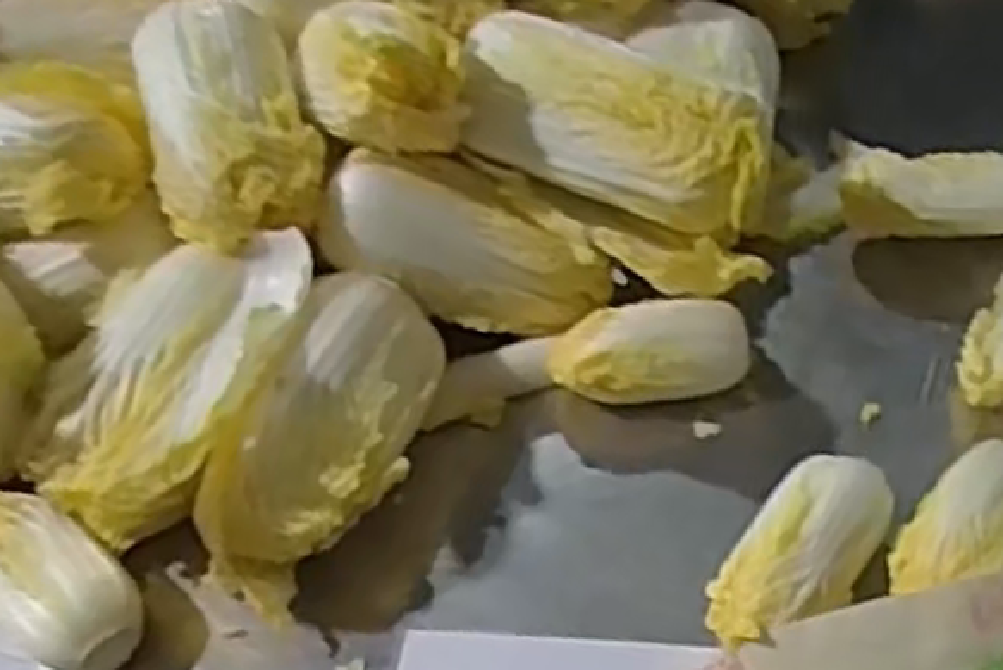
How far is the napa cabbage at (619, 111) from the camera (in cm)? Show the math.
Edge pixels: (462, 130), (772, 129)
Real size ≈ 14.6 cm
Apparent size = sqrt((772 - 462)^2 + (130 - 129)^2) = 310 px
Focal length ≈ 1350 px
Depth = focal length * real size / apparent size = 1350 * 14.6 / 310 = 63.6 cm
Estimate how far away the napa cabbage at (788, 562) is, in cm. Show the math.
Edge pixels: (862, 457), (730, 647)
Real size ≈ 9.7 cm
Apparent size = sqrt((862 - 730)^2 + (647 - 457)^2) = 231 px
Depth = focal length * real size / apparent size = 1350 * 9.7 / 231 = 56.7 cm
